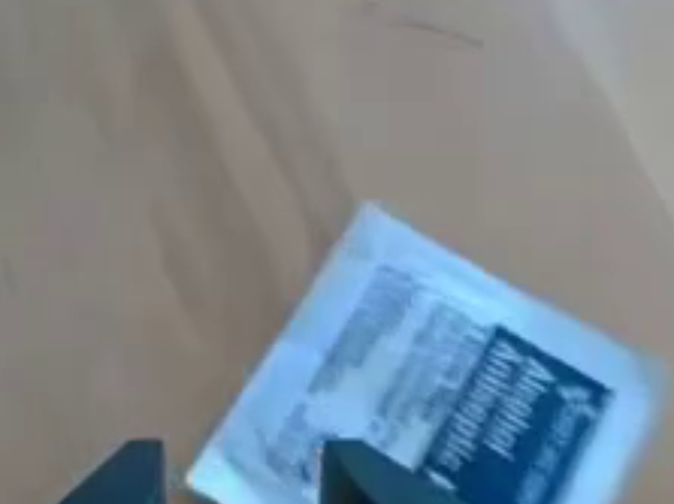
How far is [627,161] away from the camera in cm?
16.6

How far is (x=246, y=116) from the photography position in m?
0.156

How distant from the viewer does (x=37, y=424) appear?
12.7cm

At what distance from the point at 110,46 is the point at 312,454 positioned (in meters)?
0.073

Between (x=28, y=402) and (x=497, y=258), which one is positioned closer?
(x=28, y=402)

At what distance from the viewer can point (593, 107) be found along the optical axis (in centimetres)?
17.0

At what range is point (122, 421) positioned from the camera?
0.427 feet

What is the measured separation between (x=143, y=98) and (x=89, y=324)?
39mm

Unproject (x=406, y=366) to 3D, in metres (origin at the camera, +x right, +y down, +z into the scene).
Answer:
(0.009, 0.017, 0.143)

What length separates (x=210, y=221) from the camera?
14.6cm

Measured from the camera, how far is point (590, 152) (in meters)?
0.166

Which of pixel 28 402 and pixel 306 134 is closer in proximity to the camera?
pixel 28 402

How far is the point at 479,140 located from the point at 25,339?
0.256ft

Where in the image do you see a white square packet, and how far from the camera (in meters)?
(433, 399), 0.141 meters

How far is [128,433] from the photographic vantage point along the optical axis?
13.0cm

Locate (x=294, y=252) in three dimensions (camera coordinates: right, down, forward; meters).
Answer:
(-0.007, 0.000, 0.147)
